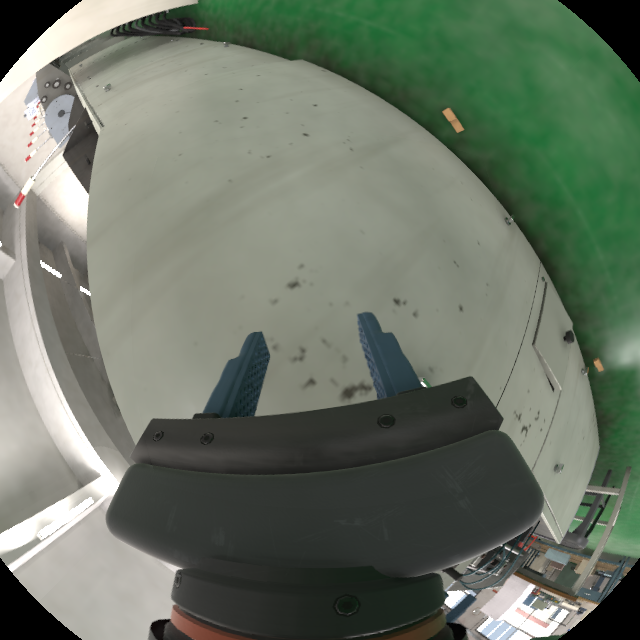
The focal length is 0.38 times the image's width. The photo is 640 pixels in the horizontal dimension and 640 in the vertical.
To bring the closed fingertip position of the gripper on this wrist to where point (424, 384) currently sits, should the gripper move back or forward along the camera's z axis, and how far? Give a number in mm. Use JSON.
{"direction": "forward", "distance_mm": 102}

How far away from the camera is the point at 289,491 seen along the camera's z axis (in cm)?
4.2

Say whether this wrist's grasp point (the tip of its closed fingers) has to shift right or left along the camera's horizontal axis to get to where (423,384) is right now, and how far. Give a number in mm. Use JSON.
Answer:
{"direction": "right", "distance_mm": 125}

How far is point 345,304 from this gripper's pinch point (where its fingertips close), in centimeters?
13.5

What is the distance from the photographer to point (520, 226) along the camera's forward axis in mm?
466

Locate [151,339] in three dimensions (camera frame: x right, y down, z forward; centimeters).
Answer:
(-18.6, 2.1, 21.9)

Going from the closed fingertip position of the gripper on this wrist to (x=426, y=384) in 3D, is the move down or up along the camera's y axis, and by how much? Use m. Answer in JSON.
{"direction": "down", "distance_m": 0.065}

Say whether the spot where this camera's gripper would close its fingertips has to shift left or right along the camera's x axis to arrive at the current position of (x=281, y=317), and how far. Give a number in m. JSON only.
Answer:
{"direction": "left", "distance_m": 0.037}

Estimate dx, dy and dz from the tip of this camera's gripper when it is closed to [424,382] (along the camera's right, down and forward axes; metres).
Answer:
(0.126, 0.062, 0.102)

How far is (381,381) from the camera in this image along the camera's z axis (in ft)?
0.290

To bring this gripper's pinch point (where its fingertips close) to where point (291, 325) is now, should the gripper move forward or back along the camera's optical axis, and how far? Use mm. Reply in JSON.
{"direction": "forward", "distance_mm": 107}

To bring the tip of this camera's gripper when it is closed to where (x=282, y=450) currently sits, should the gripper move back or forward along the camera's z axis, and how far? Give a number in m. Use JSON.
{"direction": "back", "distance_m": 0.099}

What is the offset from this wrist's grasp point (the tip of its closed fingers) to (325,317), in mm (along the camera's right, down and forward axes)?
(12, -13, 118)

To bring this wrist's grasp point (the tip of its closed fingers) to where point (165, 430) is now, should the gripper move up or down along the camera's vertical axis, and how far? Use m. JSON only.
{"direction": "down", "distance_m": 0.027}

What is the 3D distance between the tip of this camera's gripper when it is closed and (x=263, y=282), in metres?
0.136

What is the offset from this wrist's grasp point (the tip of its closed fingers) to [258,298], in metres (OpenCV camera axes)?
(-0.062, -0.034, 0.106)

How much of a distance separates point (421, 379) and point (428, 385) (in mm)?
12

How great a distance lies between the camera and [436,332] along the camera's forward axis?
30.3 centimetres
